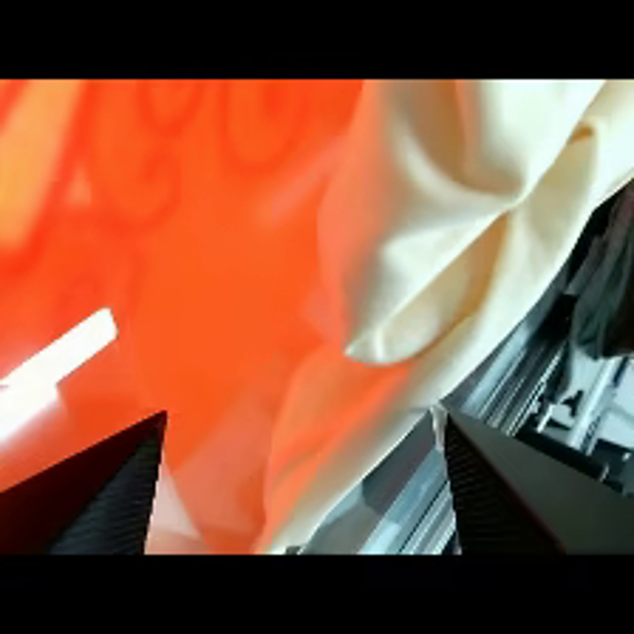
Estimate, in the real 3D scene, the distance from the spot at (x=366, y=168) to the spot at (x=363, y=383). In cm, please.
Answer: 9cm
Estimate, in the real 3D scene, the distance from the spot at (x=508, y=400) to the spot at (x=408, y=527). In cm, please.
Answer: 13cm
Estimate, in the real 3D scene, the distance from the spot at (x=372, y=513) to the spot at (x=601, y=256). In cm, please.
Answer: 30cm
